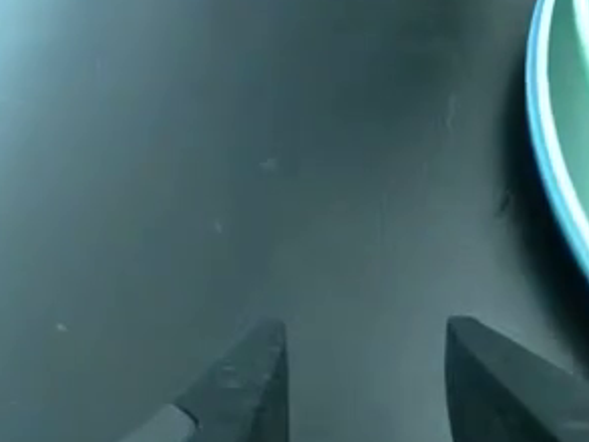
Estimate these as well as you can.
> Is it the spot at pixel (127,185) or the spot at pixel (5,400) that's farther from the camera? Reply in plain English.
Between the spot at pixel (127,185) and the spot at pixel (5,400), the one lying at greater depth is the spot at pixel (127,185).
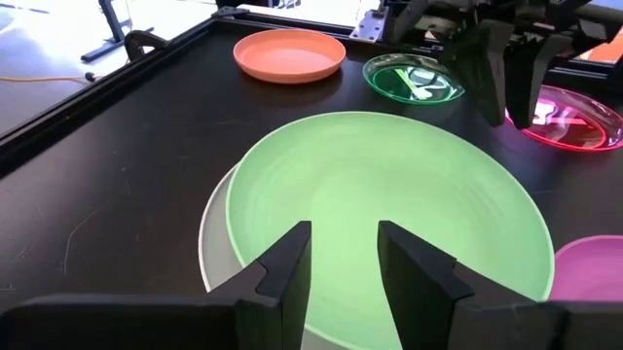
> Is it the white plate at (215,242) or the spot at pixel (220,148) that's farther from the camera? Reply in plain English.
Between the white plate at (215,242) and the spot at pixel (220,148), the one lying at greater depth is the spot at pixel (220,148).
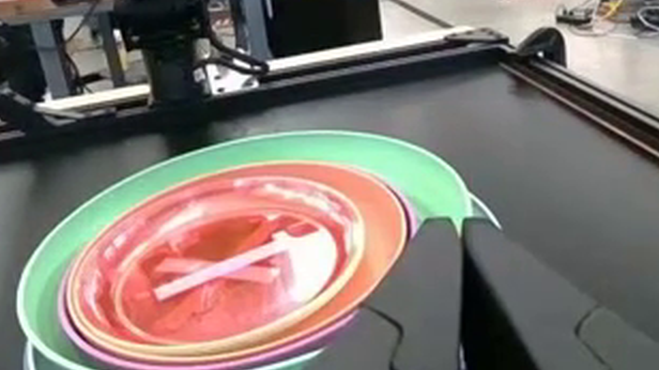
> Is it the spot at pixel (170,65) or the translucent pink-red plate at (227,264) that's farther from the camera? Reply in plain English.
Between the spot at pixel (170,65) and the translucent pink-red plate at (227,264), the one lying at greater depth is the spot at pixel (170,65).
